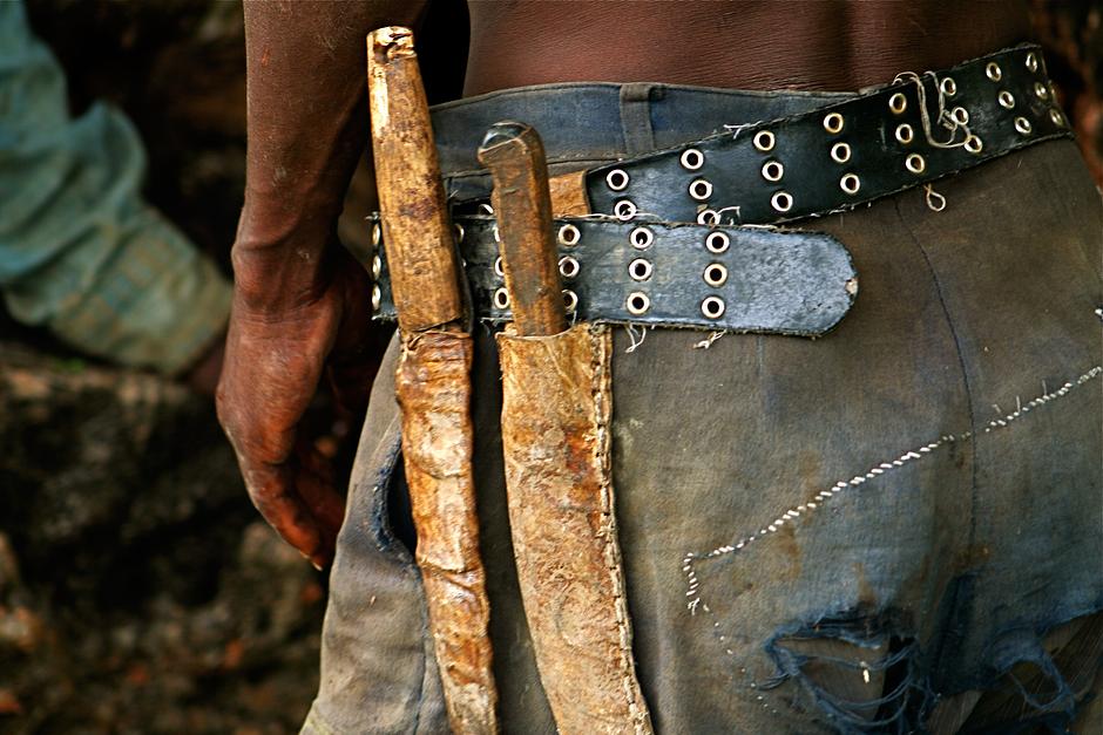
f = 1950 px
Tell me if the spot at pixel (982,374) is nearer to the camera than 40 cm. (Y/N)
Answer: N
